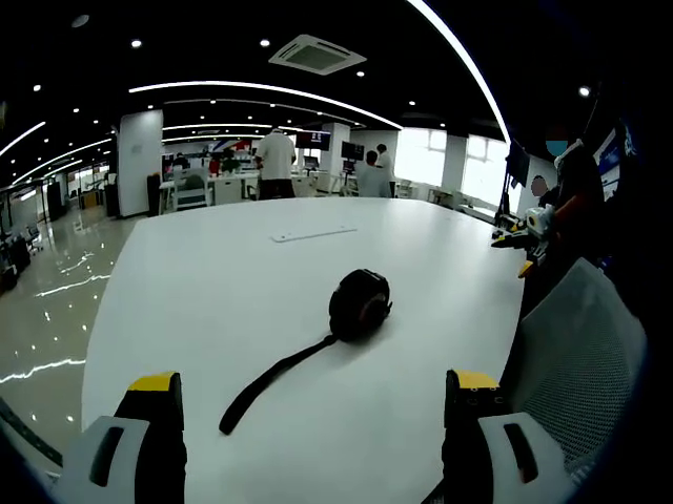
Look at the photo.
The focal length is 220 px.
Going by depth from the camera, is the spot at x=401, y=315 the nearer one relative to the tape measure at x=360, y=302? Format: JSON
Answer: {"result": false}
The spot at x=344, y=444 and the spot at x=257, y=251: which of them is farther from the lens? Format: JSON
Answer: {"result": "spot at x=257, y=251"}
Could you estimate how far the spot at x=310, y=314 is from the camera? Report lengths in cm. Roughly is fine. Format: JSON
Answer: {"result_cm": 32}
